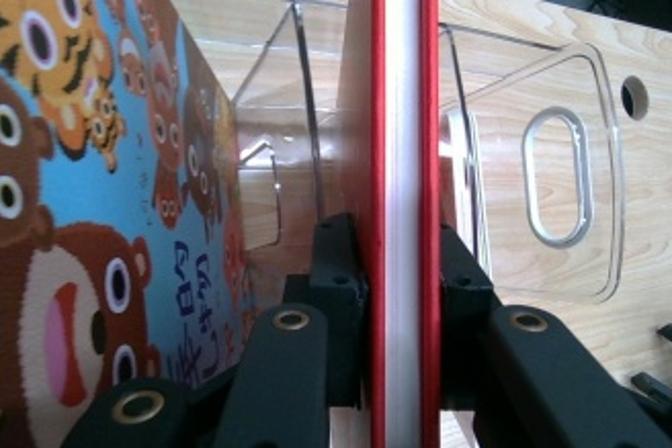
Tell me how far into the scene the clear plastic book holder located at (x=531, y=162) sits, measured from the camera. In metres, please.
0.275 m
